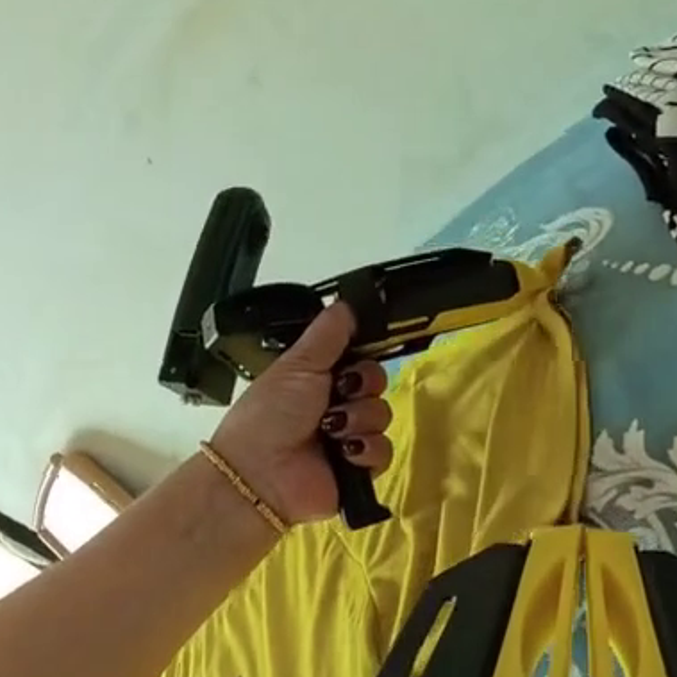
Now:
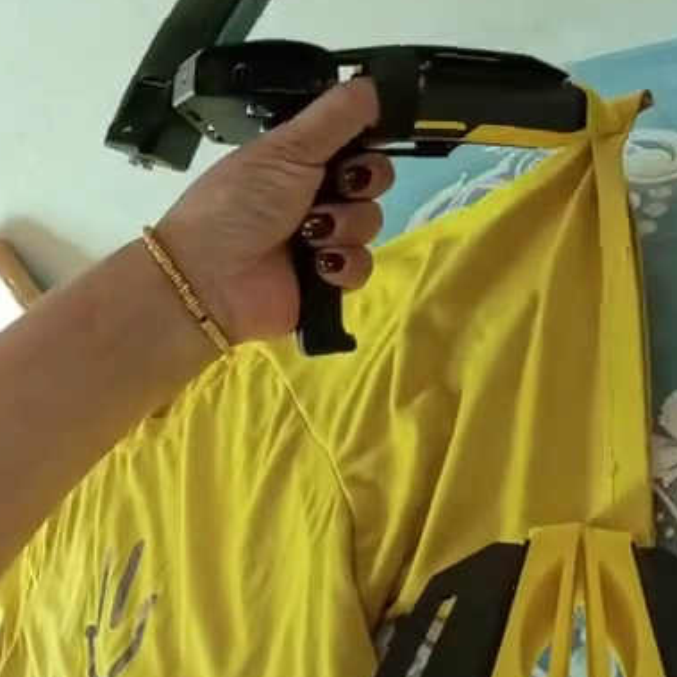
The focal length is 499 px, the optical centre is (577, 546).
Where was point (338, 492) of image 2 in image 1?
[366, 592]
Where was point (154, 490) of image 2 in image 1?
[245, 633]
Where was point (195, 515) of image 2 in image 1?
[276, 642]
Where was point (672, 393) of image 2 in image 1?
[601, 434]
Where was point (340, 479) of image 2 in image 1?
[368, 582]
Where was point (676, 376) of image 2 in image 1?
[603, 419]
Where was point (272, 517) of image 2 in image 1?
[328, 627]
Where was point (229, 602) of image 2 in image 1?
out of view
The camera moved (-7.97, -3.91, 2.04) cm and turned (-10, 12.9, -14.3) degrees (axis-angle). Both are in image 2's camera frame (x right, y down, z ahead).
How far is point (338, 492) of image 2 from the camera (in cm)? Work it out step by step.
In image 1: (366, 592)
Lens distortion: too large to triangulate
Estimated depth ≈ 28.3 cm
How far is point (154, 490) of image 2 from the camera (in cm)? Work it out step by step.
In image 1: (245, 633)
Lens distortion: too large to triangulate
Estimated depth ≈ 40.1 cm
